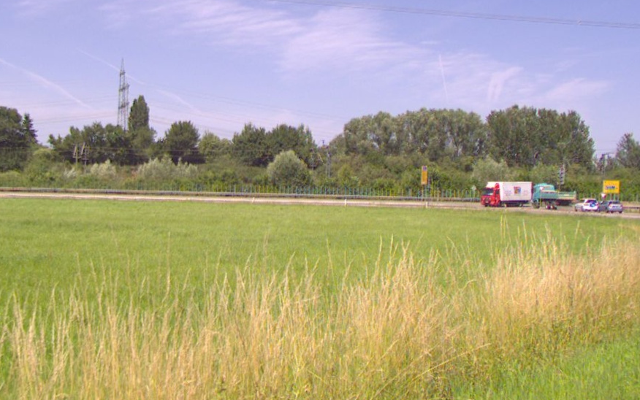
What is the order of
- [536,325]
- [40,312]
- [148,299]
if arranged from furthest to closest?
[148,299], [40,312], [536,325]

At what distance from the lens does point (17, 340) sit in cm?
1144

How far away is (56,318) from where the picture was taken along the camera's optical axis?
43.2 feet

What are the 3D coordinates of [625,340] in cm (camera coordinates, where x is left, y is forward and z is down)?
(-295, 760, 133)

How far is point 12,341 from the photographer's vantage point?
38.3 ft

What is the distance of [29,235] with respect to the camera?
30540 mm

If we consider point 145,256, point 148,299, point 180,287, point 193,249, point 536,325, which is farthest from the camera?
point 193,249

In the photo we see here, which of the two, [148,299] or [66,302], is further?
[148,299]

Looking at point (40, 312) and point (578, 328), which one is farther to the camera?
point (40, 312)

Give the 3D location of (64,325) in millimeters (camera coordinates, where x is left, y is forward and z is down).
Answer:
(4863, 13269, 2298)

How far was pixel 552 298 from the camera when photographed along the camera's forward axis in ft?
24.3

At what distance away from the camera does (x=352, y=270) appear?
23306 mm

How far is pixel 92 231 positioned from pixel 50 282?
16522 mm

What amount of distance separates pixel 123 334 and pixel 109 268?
885cm

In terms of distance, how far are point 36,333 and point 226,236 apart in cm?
2108

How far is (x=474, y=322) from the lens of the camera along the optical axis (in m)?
6.72

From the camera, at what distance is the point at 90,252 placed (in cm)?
2421

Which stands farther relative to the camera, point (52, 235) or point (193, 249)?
point (52, 235)

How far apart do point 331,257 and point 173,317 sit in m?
13.6

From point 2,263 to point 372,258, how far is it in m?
13.0

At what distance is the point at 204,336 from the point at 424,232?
3204 centimetres

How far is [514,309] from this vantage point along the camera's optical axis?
21.8 ft

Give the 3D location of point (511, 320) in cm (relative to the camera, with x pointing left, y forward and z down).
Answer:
(-184, 745, 114)
